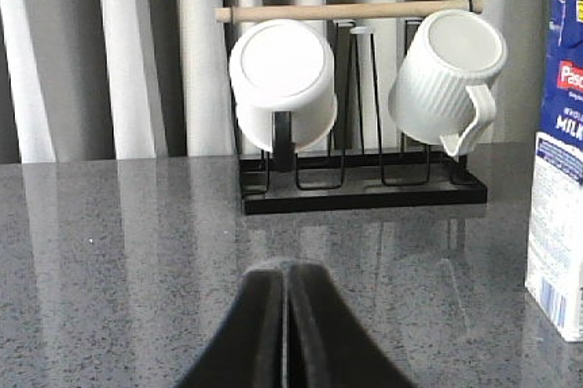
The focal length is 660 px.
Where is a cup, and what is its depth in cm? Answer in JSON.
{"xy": [440, 100], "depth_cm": 55.1}
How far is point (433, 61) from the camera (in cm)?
53.4
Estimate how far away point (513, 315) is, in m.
0.408
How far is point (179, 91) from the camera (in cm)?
76.8
